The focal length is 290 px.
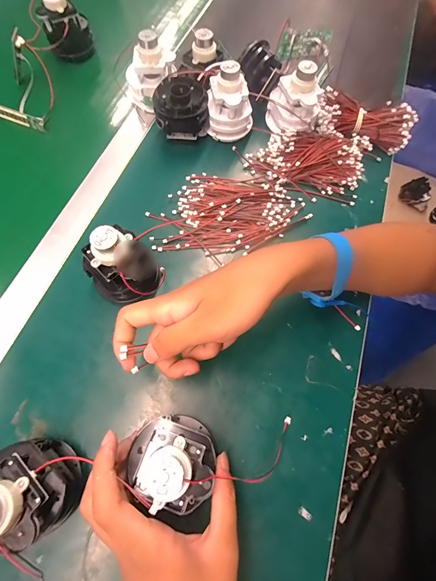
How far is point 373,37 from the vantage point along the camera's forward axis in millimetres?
523

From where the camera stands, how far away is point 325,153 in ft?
1.26

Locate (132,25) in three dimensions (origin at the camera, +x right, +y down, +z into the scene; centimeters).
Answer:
(-34.7, -107.2, 117.1)

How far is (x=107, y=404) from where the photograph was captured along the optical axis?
0.28 m

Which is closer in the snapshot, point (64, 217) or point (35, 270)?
point (35, 270)

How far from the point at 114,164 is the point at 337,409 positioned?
1.311 ft

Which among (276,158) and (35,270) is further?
(276,158)

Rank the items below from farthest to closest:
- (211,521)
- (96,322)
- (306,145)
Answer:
(306,145), (96,322), (211,521)

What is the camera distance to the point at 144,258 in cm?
31.4

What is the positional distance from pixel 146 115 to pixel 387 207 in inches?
29.37

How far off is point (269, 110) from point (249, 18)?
0.40 metres

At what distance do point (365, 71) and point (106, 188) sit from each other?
1.659 ft

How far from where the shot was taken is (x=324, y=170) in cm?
38.3

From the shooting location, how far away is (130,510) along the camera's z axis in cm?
18.6

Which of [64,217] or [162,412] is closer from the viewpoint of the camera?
[162,412]

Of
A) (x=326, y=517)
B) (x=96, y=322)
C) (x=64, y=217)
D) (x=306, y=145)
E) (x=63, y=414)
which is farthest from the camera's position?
(x=306, y=145)

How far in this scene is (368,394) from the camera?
427 mm

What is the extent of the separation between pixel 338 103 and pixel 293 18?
0.44m

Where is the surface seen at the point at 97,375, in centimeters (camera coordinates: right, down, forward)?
(-12.1, 8.6, 29.2)

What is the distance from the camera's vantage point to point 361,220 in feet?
1.23

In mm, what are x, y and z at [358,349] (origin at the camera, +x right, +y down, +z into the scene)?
(150, 63, 308)

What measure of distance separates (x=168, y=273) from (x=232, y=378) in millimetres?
140

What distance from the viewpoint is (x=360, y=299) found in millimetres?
322
